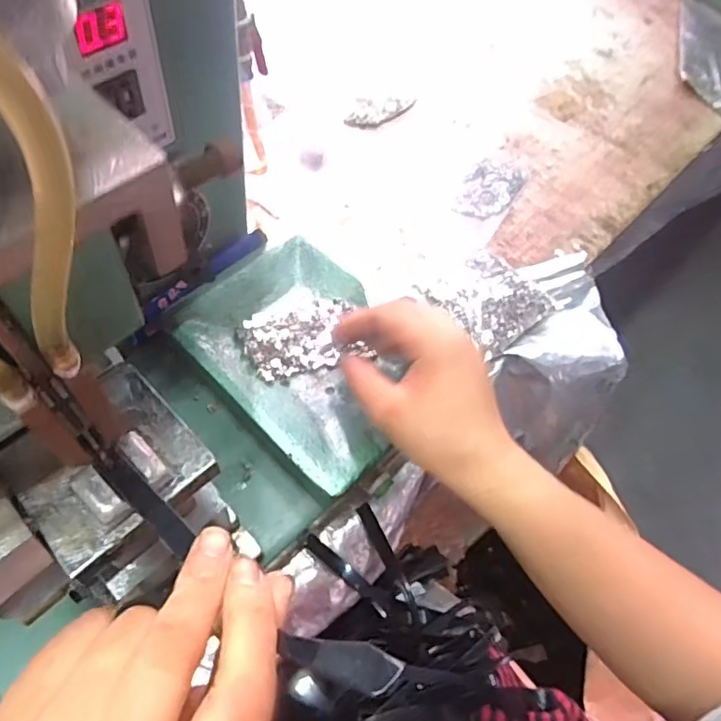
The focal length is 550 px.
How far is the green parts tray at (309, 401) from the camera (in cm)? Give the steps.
Edges: (219, 277), (385, 452)
True size ≈ 19.0 cm
Size in pixels = √((385 − 219)² + (452 − 277)²) = 241 px
Distance = focal length × true size / size in pixels = 550 × 19.0 / 241 = 43.4 cm
